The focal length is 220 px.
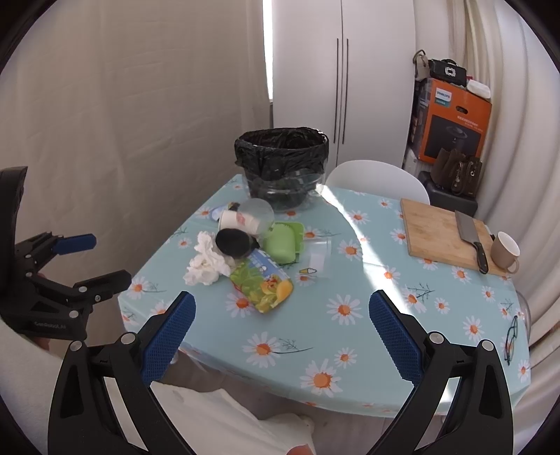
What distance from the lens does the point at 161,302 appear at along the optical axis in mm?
369

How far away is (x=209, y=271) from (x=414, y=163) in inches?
53.10

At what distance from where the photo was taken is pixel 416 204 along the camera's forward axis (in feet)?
1.892

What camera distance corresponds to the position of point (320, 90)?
121.6cm

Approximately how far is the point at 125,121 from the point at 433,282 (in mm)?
923

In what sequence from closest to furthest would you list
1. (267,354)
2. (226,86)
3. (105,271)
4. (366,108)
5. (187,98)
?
(267,354) < (105,271) < (187,98) < (226,86) < (366,108)

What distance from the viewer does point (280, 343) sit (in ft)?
1.031

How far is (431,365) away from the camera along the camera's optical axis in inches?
1.94

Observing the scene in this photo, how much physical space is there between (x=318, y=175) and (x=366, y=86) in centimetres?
110.0

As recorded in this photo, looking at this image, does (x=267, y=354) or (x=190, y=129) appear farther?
(x=190, y=129)

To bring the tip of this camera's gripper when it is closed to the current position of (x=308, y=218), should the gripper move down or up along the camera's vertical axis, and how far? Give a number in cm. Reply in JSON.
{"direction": "up", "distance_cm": 7.5}

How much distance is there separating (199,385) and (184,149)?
1072 millimetres

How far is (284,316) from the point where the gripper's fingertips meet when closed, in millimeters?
248

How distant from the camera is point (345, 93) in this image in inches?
46.11

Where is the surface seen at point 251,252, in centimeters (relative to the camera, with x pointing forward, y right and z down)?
(40.8, -5.2, 3.8)

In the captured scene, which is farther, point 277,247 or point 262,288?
point 277,247

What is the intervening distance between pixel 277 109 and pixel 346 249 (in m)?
1.342

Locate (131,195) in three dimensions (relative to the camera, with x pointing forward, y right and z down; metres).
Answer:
(0.566, -0.474, -0.118)

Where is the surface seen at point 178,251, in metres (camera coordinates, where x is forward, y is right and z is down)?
(0.477, -0.241, 0.045)

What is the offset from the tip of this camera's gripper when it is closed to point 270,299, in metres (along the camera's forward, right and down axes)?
(0.222, -0.016, 0.076)

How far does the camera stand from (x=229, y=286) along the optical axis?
0.403 metres

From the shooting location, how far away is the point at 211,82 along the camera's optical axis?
75.4 centimetres

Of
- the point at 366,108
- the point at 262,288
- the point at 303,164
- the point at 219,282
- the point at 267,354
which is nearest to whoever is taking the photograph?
the point at 267,354

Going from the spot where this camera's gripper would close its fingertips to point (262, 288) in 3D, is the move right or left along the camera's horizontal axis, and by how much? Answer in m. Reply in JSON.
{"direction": "left", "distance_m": 0.030}

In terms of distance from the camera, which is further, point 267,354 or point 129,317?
point 129,317

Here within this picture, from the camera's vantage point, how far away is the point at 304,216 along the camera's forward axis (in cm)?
56.7

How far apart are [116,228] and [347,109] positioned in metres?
1.460
